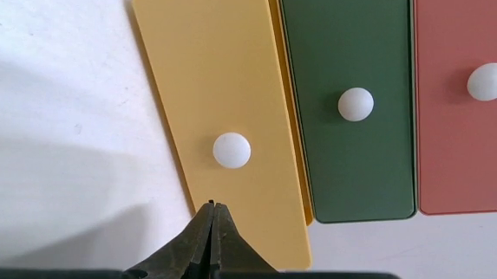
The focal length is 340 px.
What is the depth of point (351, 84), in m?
0.214
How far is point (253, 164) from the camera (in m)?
0.197
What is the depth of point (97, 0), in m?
0.155
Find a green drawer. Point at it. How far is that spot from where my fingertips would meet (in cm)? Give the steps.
Where the fingertips would meet: pixel (213, 212), depth: about 14.9 cm
Green drawer: pixel (345, 9), depth: about 19.5 cm
Ahead = object depth - fingertip depth = 19.5 - 14.9 = 4.6 cm
Right of the fingertips: about 7.4 cm
Down from the fingertips: about -11.0 cm
Distance = sqrt(ahead^2 + right^2 + down^2) = sqrt(4.6^2 + 7.4^2 + (-11.0)^2) = 14.0 cm
